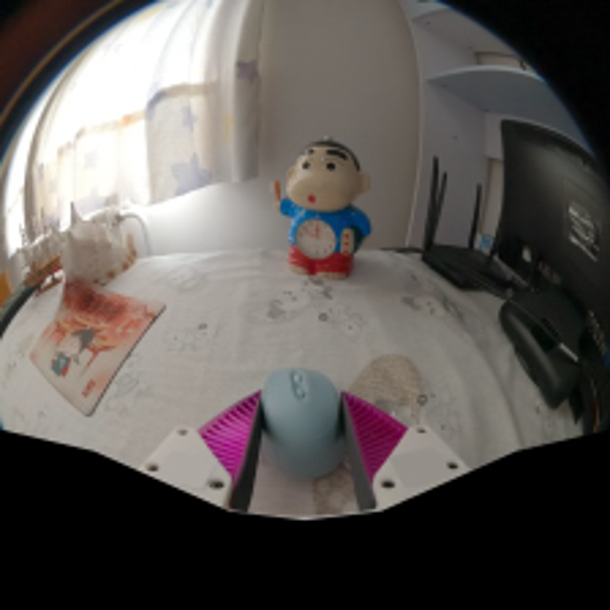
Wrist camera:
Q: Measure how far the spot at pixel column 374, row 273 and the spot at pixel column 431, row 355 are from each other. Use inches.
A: 7.6 inches
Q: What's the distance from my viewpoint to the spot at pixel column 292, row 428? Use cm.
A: 11.5 centimetres
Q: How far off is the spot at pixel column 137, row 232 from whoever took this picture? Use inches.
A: 22.9 inches
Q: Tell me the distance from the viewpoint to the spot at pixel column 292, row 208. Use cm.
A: 36.6 centimetres
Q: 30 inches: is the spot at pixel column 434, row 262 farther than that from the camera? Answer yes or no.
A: no
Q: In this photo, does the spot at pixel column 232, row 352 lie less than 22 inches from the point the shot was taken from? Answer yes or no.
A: yes
